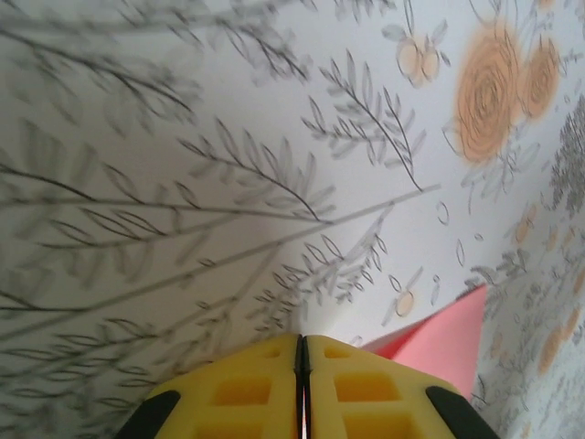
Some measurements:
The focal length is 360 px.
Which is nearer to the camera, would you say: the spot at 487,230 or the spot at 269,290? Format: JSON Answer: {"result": "spot at 269,290"}
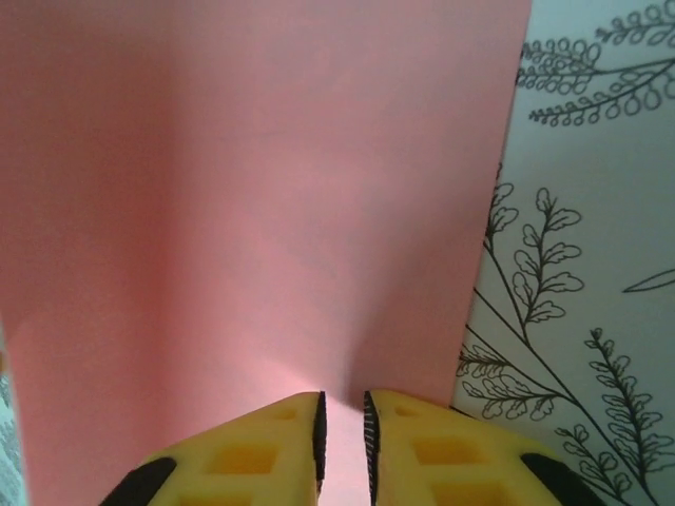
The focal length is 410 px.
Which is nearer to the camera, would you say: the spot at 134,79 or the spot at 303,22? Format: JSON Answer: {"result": "spot at 303,22"}
